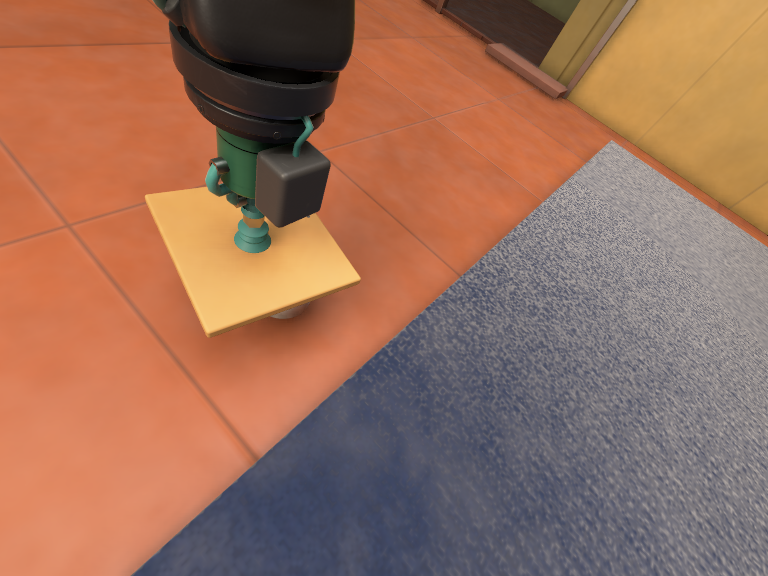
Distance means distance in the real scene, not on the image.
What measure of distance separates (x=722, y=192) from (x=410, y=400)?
1.171m

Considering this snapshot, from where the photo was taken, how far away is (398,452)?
0.256m

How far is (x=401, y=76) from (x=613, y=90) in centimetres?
67.1

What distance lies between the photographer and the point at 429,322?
1.108 ft

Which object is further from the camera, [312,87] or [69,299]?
[69,299]

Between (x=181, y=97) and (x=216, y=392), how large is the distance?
1.360 feet

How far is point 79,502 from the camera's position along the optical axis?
20.7cm

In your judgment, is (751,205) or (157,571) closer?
(157,571)

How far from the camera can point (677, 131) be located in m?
0.938

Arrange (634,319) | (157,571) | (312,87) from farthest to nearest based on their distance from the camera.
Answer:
(634,319) → (157,571) → (312,87)

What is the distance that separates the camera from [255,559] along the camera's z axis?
196mm

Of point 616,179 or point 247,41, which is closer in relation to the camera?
point 247,41

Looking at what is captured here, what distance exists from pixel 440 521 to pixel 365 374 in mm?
115

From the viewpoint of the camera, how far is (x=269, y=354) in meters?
0.296

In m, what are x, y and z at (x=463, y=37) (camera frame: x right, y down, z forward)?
(0.253, -0.798, 1.093)

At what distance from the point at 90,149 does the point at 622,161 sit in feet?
3.240

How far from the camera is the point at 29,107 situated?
1.207ft

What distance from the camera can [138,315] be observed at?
280 millimetres

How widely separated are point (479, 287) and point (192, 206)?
291mm

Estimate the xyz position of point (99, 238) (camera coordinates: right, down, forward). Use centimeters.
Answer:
(-25.5, -4.4, 30.8)

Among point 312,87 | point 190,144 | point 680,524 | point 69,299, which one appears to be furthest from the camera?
point 190,144

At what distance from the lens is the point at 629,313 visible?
0.456 meters

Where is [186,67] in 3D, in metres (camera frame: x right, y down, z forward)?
(-0.077, -0.086, 0.133)
